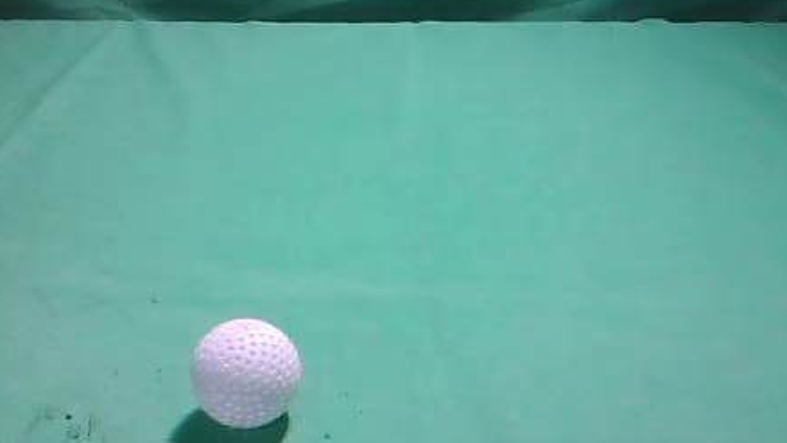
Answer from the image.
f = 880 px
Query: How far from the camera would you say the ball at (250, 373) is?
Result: 0.305 meters
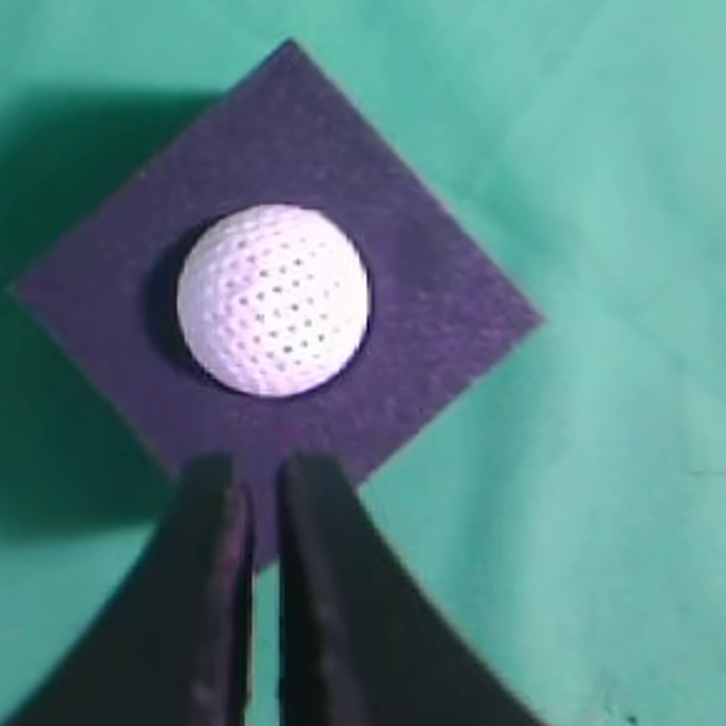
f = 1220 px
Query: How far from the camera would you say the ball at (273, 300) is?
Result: 0.256 meters
